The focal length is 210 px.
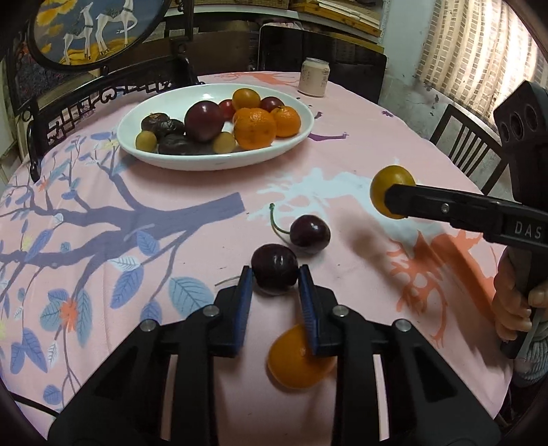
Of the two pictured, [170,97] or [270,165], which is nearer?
[270,165]

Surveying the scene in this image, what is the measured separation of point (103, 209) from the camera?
0.150m

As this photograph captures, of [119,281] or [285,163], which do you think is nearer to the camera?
[119,281]

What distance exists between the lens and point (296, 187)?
0.199m

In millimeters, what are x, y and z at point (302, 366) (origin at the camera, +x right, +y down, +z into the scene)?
(13, 67, 76)

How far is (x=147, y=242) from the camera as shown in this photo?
0.457 ft

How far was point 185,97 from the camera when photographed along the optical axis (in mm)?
288

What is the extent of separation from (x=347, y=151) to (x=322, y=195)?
0.105 meters

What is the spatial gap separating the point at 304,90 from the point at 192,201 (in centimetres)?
39.7

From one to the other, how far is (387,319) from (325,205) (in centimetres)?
11.2

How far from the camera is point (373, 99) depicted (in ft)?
4.500

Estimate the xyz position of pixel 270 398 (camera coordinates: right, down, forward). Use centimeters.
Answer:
(-0.2, 10.1, 8.5)

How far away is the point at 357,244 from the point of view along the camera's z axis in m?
0.163

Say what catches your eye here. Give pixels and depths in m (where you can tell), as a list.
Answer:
- white dish [301, 132]
- can [314, 77]: 0.388 m
- worktop [343, 154]: 0.252 m
- dark cherry [274, 266]: 0.116 m

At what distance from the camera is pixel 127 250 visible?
0.131 m

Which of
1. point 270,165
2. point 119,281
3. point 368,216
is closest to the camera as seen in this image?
point 119,281

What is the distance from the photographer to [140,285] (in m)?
0.117

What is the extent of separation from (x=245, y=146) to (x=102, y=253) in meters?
0.165
